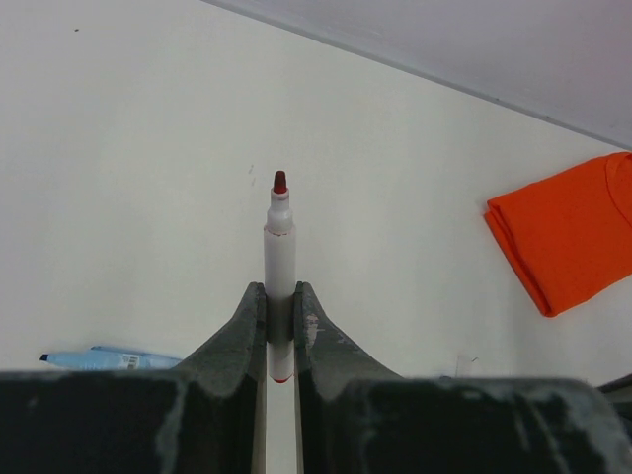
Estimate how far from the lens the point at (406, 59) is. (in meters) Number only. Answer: 0.632
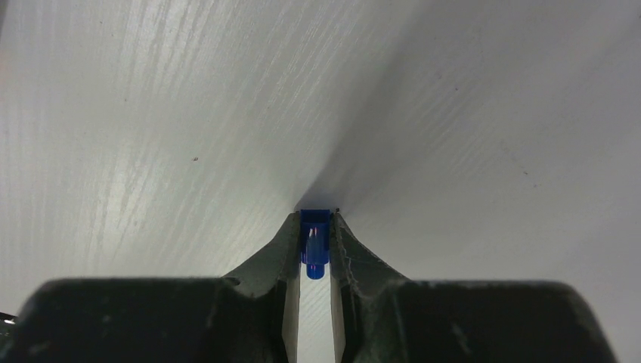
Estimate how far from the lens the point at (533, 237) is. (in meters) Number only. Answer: 0.157
